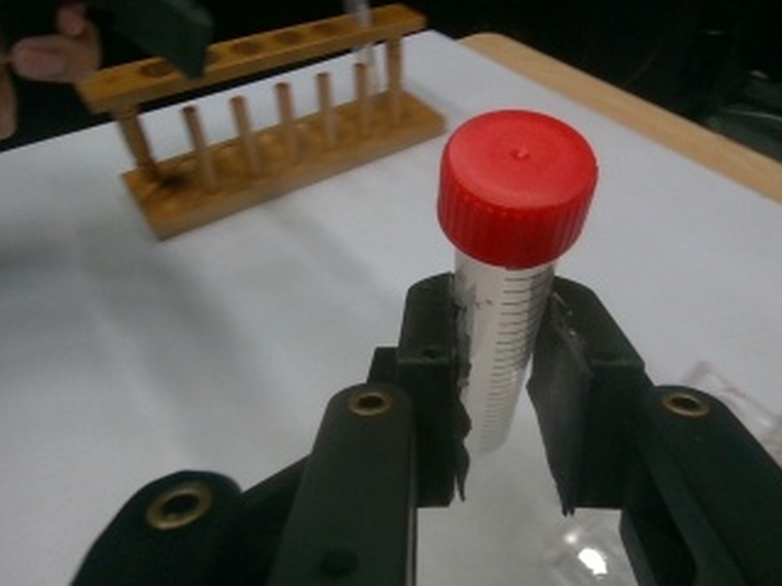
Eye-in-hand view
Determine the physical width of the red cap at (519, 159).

0.7 inches.

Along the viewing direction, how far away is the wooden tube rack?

14.1 inches.

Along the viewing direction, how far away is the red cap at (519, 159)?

2.4 inches.

